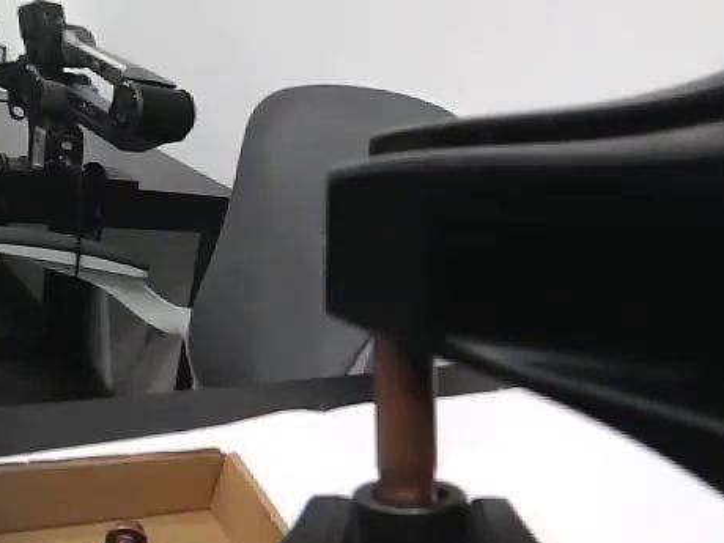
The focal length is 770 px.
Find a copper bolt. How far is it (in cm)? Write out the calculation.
Location: (403, 370)
Opposite edges: (403, 346), (407, 505)
Size in the image = √((407 − 403)² + (505 − 346)²) = 159 px
Physical size ≈ 2.3 cm
Depth = focal length × physical size / size in the image = 770 × 2.3 / 159 = 11.1 cm
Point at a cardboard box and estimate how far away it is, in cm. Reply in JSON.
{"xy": [22, 520], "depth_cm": 43.4}
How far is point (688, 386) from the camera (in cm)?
9.9
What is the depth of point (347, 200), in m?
0.104
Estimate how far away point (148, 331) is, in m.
1.830
